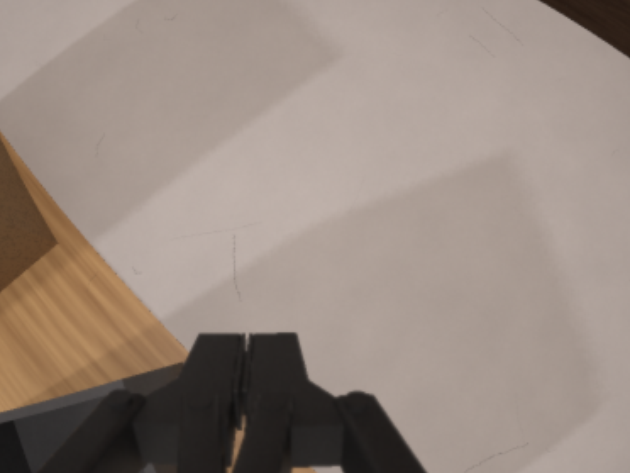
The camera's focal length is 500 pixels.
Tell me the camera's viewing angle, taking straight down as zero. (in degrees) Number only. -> 10
